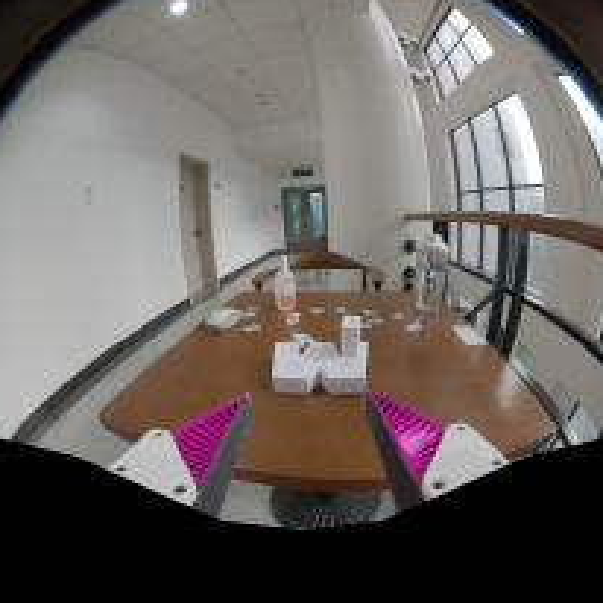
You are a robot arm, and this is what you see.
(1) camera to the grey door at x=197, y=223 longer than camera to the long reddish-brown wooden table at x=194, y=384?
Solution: yes
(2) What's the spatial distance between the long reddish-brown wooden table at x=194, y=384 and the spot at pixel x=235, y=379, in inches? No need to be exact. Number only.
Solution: 3
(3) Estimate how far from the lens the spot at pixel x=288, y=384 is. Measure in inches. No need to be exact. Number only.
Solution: 14
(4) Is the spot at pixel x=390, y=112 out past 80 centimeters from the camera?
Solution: yes
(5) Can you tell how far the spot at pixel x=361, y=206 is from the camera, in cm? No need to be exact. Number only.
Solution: 161
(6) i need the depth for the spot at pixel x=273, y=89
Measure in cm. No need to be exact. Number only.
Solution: 284
